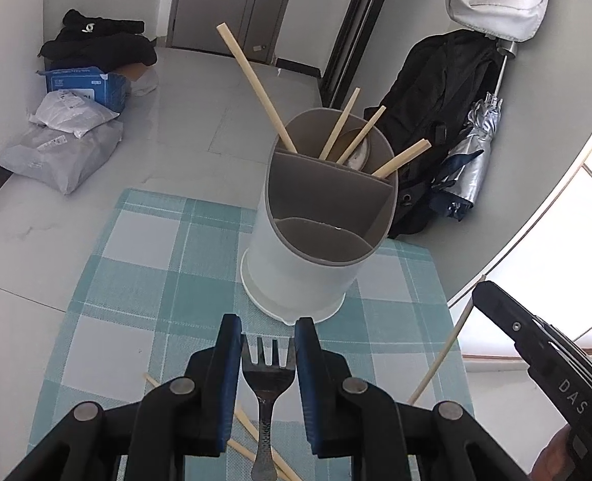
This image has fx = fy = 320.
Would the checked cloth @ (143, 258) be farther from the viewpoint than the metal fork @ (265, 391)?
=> yes
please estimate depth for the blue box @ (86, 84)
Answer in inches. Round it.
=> The depth is 36 in.
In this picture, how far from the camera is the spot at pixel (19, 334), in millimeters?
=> Depth: 509 mm.
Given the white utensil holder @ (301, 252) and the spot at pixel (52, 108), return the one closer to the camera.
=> Closer: the white utensil holder @ (301, 252)
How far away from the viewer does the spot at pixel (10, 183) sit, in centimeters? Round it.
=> 76 cm.
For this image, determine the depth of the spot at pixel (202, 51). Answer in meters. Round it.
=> Close to 2.10 m.
